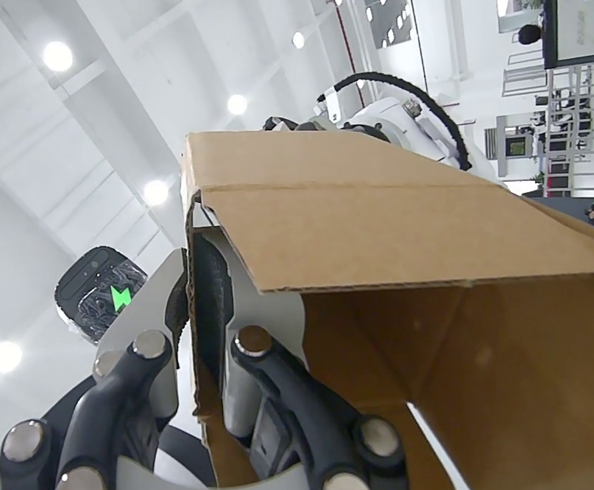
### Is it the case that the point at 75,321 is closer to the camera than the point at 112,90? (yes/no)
Yes.

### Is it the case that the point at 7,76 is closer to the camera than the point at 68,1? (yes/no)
Yes.

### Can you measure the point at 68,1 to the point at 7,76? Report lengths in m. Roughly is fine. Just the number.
1.2

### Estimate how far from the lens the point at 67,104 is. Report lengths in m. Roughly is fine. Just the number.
3.2

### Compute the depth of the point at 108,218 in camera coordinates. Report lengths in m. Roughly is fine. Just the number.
3.4

